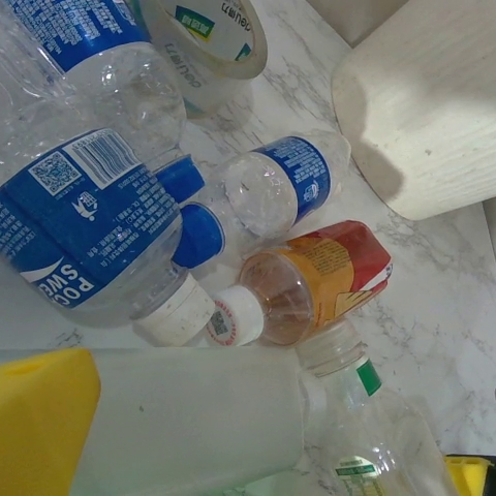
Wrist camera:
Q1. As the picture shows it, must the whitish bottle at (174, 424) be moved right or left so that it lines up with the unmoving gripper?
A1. right

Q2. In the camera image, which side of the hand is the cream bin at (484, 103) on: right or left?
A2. right

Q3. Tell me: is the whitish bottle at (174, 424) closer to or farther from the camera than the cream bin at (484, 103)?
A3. closer

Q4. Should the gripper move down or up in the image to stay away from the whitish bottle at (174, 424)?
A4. up

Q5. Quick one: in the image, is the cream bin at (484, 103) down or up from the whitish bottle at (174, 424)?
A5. up

